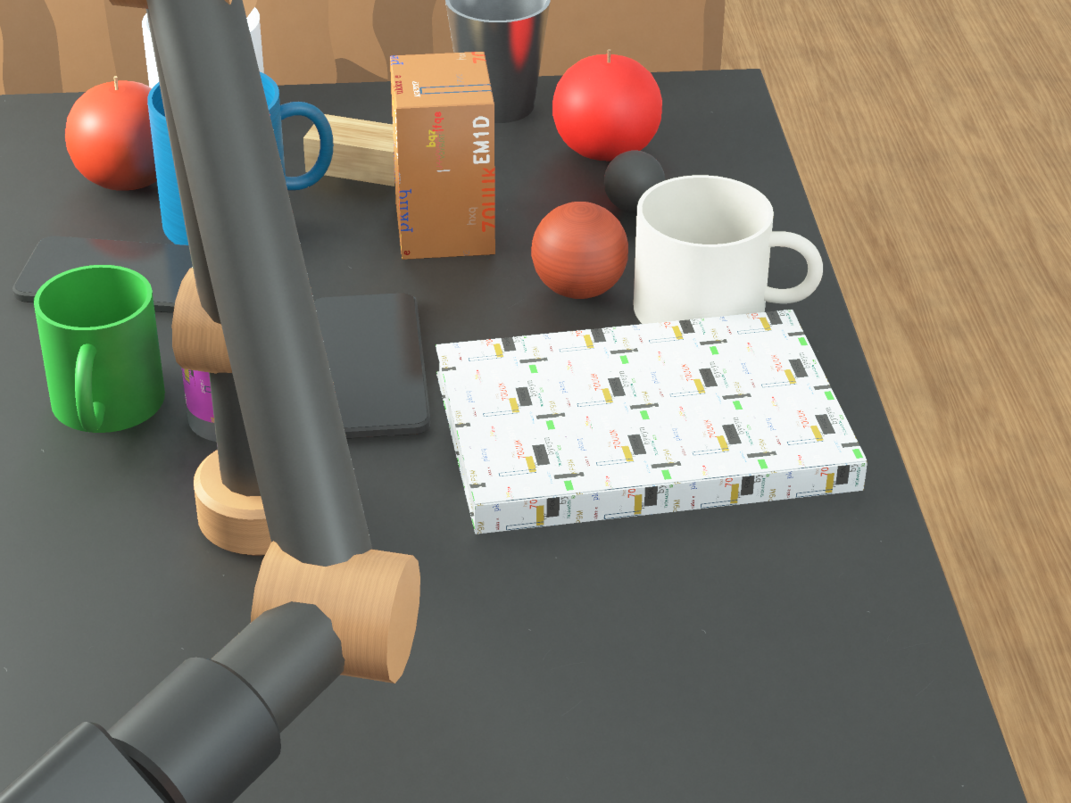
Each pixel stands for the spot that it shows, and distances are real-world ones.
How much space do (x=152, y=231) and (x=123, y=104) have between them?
3.70 inches

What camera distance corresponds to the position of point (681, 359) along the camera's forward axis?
1330 mm

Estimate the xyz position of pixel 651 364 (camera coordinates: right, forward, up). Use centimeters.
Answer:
(7.5, 132.6, 2.4)

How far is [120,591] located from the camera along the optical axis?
1183 millimetres

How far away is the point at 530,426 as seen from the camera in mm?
1273

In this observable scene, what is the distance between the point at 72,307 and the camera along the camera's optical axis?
1.319m

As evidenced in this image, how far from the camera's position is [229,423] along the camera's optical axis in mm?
1169

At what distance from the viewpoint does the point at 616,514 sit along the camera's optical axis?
123.7 cm

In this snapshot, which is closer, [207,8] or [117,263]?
[207,8]

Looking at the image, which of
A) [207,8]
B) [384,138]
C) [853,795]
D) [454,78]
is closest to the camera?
[207,8]

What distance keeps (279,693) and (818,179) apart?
1.972 metres

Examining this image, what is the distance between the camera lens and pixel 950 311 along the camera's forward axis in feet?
8.214

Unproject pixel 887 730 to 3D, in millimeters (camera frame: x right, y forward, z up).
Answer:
(188, 1100, -176)

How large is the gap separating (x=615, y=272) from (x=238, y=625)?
38.8 cm

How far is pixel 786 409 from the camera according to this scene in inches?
50.70

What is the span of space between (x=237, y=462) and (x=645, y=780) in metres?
0.303

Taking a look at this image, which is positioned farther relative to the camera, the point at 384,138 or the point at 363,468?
the point at 384,138

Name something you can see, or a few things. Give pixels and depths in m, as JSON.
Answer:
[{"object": "ball", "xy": [631, 178], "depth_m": 1.485}, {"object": "cup", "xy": [503, 47], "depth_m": 1.571}]
